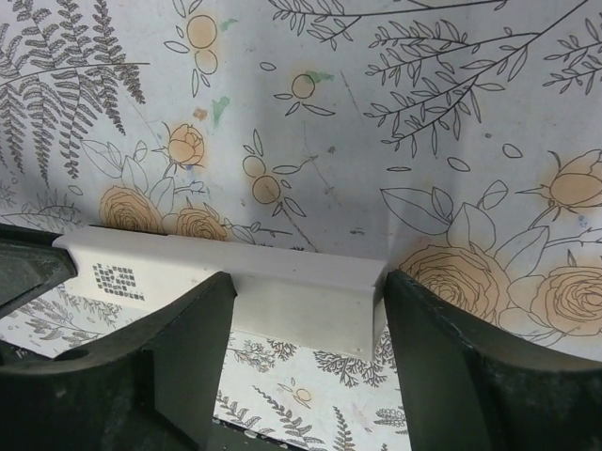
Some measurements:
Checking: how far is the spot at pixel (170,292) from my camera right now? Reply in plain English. Around 16.6 cm.
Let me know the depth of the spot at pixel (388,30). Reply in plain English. 12.1 cm from the camera.
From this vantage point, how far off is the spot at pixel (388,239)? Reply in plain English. Its depth is about 14.7 cm.
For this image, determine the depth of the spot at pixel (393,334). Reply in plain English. It's roughly 13.5 cm from the lens.
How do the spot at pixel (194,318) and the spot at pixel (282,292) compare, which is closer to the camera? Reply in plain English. Pretty sure it's the spot at pixel (194,318).
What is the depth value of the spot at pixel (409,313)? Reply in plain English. 11.3 cm or so.
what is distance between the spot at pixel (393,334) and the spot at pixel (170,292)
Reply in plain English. Around 9.0 cm.
